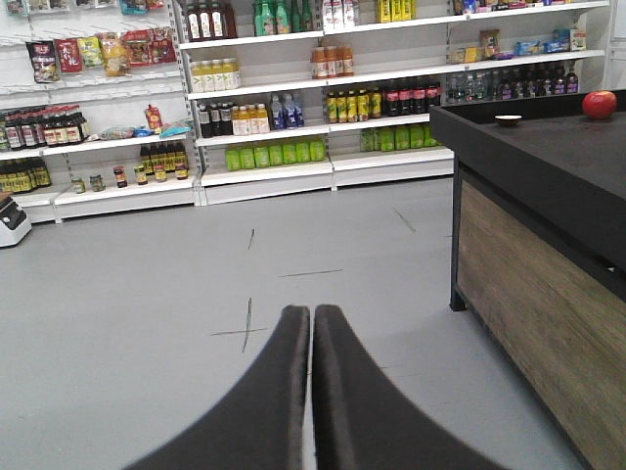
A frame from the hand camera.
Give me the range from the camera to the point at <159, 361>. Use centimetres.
~169.1 cm
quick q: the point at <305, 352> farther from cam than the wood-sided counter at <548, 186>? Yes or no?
no
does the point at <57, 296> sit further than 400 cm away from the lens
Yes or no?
no
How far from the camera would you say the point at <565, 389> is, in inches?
~43.1 in
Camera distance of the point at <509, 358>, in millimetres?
~1374 mm
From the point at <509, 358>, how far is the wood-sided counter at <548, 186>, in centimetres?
~62.8 cm
